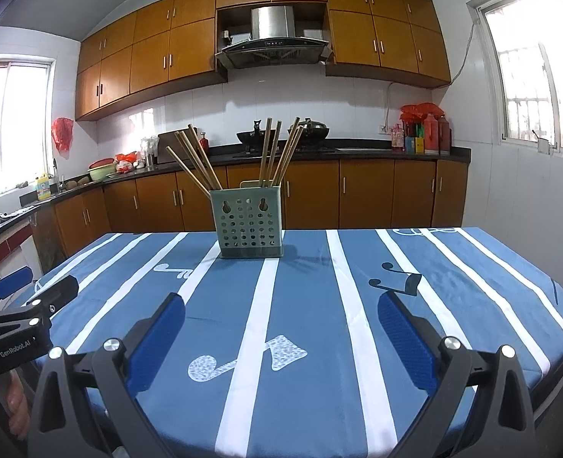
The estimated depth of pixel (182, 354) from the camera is 0.23 meters.
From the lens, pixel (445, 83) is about 1.42 meters away.
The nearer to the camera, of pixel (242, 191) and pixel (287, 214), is pixel (242, 191).
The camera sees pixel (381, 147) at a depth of 1.96 meters.
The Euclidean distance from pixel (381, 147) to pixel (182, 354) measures 2.22 meters.
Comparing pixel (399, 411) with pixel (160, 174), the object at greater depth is pixel (160, 174).
